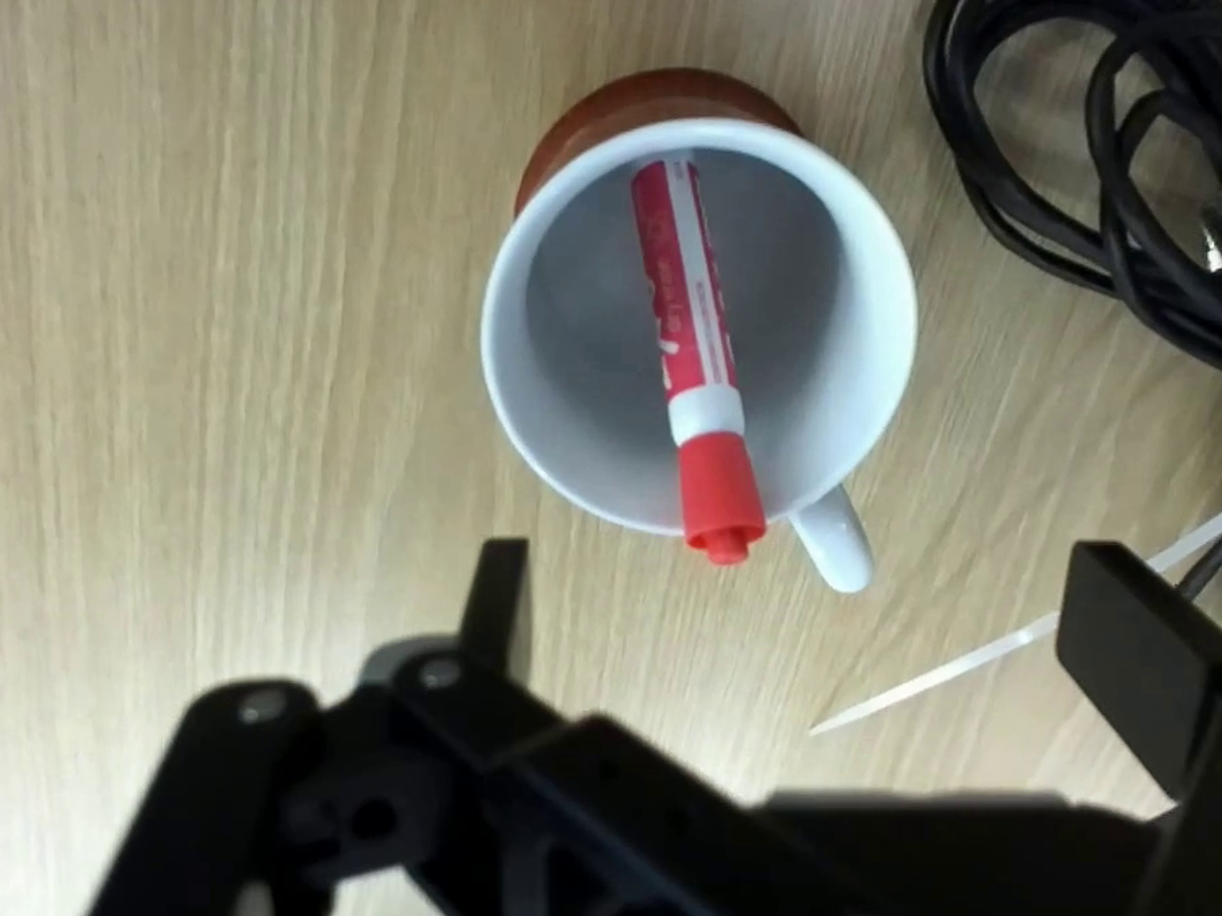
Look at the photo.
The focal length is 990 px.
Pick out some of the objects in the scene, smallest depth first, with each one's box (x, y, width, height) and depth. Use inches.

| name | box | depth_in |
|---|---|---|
| red marker | [632, 157, 134, 407] | 8.4 |
| white mug | [480, 118, 436, 475] | 10.2 |

